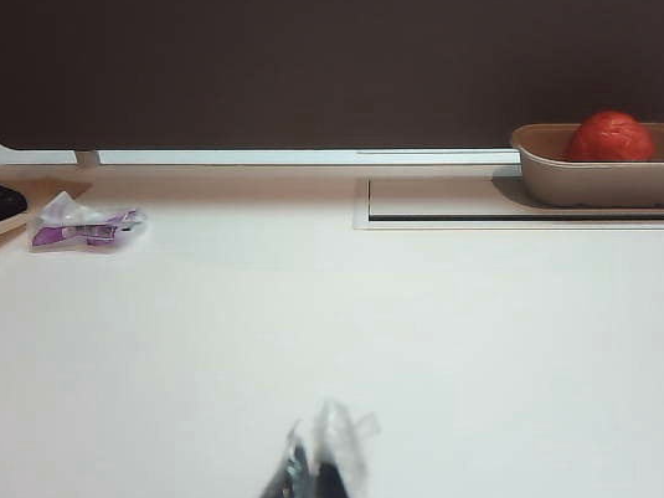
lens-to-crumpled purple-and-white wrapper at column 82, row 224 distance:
49.5cm
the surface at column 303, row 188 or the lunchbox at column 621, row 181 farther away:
The surface at column 303, row 188
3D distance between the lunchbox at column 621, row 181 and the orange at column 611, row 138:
3.9cm
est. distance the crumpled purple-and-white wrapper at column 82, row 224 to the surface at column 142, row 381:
20.7cm
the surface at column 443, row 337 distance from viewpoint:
36.4cm
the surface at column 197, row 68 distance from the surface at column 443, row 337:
38.2cm
